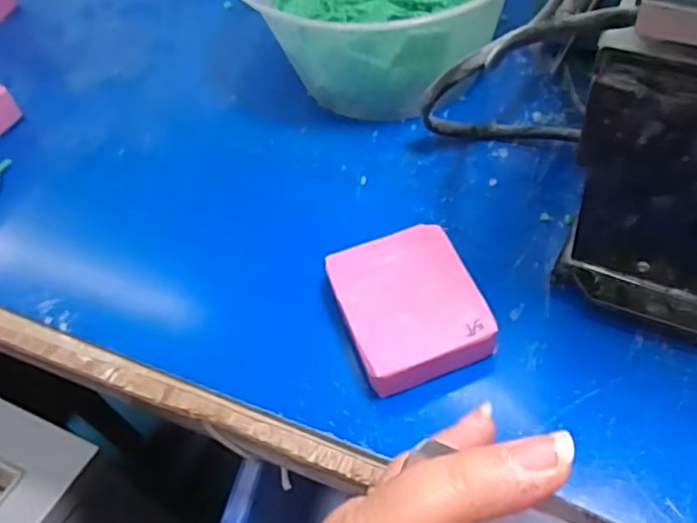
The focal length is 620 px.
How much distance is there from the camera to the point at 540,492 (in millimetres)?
116

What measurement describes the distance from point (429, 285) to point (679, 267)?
107 millimetres

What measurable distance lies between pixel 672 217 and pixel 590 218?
0.033 metres

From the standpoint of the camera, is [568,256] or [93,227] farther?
[93,227]

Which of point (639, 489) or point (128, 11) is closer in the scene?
point (639, 489)

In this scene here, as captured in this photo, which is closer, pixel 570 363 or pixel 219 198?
pixel 570 363

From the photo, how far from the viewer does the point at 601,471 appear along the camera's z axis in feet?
0.747

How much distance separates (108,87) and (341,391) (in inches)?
11.31

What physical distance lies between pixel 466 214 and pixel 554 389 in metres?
0.109

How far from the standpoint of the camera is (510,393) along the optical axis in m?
0.255

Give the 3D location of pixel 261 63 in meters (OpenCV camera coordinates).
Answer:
(-0.055, -0.131, 0.434)

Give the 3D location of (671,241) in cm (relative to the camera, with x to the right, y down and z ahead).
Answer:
(13.1, -0.8, 23.9)

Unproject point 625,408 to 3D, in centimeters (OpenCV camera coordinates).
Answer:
(11.5, 6.1, 24.3)

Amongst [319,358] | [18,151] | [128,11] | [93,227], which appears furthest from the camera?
[128,11]

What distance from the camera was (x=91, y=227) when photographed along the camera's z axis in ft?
1.175

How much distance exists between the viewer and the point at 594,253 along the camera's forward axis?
0.869 feet

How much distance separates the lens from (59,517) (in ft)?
1.428

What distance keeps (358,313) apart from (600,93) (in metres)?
0.131

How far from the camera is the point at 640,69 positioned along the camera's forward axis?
7.84 inches

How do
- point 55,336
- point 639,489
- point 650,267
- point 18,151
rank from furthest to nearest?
point 18,151 > point 55,336 > point 650,267 > point 639,489

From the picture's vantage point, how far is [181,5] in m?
0.497

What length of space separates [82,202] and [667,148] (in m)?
0.305

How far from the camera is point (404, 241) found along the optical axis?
295 mm
